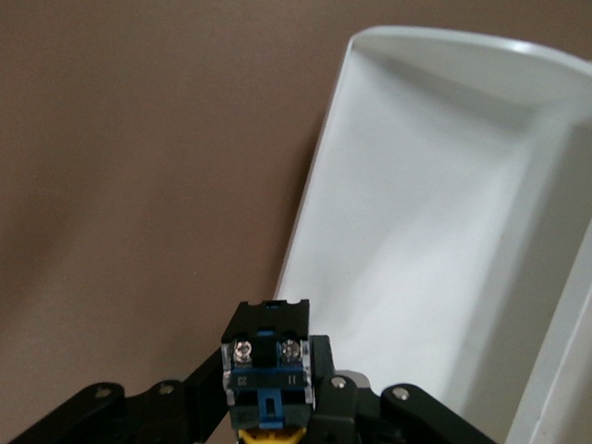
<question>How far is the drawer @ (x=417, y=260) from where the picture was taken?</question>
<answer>~0.23 m</answer>
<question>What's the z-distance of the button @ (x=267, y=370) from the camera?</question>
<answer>~0.11 m</answer>
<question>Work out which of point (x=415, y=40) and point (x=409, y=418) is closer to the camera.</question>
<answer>Point (x=409, y=418)</answer>
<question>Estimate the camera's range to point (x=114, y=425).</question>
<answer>~0.10 m</answer>
